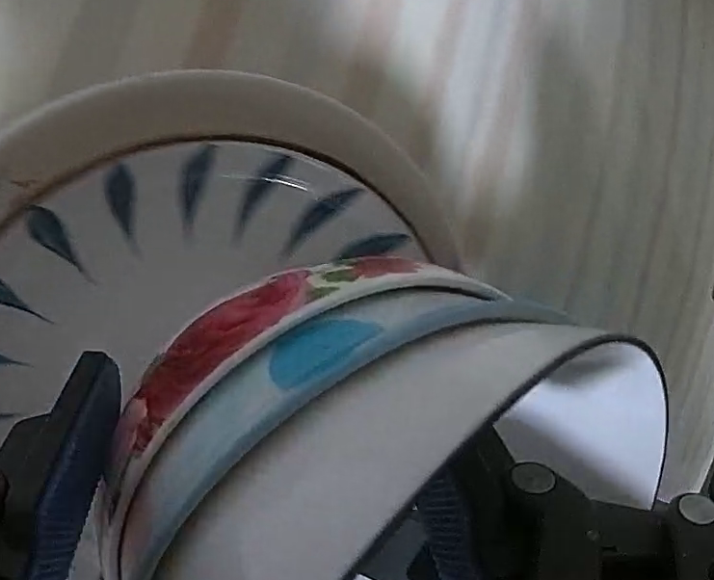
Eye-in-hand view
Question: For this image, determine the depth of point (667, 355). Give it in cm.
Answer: 42.8

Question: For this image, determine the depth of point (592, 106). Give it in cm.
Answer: 30.1

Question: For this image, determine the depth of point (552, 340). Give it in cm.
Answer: 8.4

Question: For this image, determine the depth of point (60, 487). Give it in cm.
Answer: 7.8

